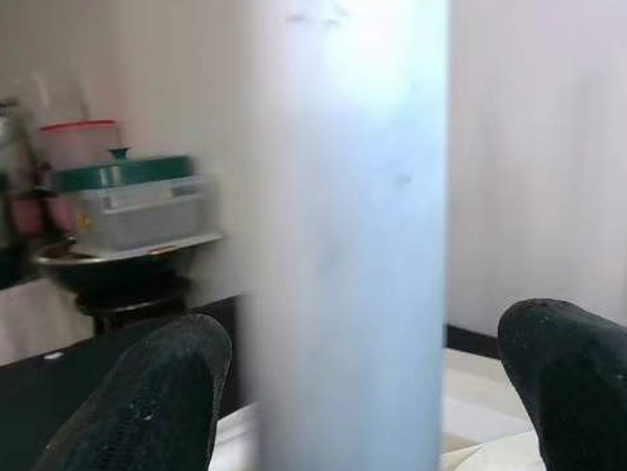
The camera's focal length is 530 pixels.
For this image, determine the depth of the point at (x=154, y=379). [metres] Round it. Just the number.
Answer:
0.07
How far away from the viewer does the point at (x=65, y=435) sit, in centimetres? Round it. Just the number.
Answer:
6
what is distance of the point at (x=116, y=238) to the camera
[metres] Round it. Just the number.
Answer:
0.93
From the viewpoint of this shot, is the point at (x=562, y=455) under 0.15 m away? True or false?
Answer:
true
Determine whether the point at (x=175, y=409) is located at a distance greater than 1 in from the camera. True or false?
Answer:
true
